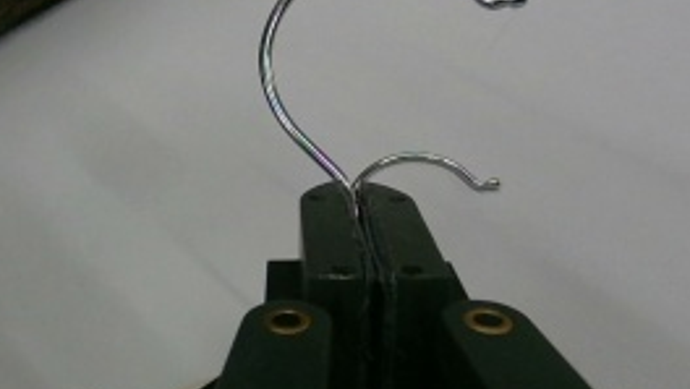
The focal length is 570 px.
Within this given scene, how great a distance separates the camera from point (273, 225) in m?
0.195

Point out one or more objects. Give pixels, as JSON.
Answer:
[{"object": "wire hook", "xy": [267, 58]}]

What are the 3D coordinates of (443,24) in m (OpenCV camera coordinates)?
(0.042, -0.075, 0.253)

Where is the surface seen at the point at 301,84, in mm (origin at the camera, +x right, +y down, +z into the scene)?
(-18, -45, 235)

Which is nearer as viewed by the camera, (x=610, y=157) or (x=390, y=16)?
(x=610, y=157)

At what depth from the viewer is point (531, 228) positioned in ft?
0.620

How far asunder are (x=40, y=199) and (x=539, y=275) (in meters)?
0.178

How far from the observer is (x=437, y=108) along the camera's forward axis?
22.3 centimetres

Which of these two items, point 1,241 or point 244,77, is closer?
point 1,241

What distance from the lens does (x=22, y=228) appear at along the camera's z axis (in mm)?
199

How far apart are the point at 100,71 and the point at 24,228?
8.4 centimetres

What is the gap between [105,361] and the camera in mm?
168

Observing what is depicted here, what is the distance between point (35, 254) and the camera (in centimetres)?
19.2

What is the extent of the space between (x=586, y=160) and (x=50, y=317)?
0.618ft

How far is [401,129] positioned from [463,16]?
7.3 centimetres

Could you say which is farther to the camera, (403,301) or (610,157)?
(610,157)

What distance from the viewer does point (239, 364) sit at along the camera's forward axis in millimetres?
61

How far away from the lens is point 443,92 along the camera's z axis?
0.228 meters
